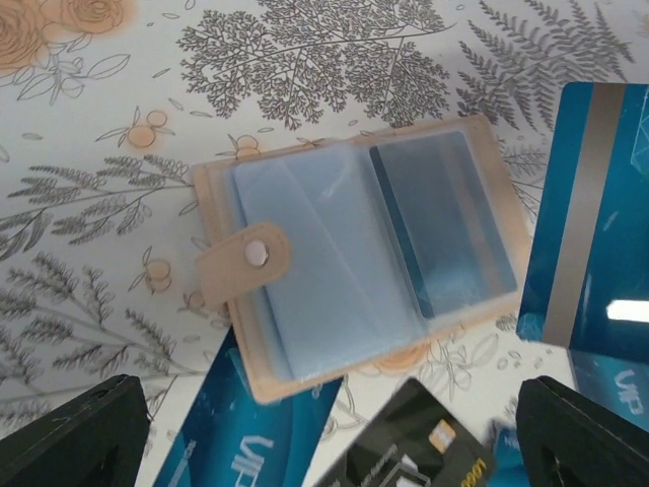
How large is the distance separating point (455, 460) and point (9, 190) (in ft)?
0.72

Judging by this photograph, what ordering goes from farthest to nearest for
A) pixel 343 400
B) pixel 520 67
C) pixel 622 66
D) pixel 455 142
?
pixel 622 66
pixel 520 67
pixel 455 142
pixel 343 400

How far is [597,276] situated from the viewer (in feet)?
0.46

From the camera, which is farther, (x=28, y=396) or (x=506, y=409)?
(x=506, y=409)

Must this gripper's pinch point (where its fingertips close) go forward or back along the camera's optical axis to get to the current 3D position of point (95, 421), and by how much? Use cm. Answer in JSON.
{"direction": "back", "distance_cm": 1.9}

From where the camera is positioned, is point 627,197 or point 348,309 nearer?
point 627,197

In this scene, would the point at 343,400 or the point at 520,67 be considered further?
the point at 520,67

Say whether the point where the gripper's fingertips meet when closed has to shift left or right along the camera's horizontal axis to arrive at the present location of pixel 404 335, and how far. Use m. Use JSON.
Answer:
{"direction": "right", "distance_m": 0.033}

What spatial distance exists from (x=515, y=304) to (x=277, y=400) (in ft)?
0.40

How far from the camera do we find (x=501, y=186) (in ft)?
0.75

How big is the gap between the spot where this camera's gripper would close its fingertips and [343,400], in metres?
0.10

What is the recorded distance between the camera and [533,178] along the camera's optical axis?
247mm

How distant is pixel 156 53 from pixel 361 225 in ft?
0.41

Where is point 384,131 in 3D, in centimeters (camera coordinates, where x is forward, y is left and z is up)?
(22.8, -3.1, 5.8)

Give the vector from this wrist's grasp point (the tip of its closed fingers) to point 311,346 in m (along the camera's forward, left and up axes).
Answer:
(0.085, 0.007, -0.008)

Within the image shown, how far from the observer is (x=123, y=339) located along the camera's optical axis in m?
0.17

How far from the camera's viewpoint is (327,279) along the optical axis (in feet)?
0.62

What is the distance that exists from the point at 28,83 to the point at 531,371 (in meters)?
0.27

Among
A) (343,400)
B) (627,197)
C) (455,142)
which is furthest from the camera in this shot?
(455,142)

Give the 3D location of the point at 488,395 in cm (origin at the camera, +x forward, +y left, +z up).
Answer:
(20.8, -7.8, -7.2)

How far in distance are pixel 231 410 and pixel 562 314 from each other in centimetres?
12.8

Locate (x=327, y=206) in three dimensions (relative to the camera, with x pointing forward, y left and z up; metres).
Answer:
(0.196, -0.001, 0.016)

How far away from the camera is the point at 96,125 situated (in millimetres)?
190

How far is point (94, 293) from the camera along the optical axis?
0.17 meters

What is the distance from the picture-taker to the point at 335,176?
201 mm

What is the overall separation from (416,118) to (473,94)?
4.2cm

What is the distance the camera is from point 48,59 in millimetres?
191
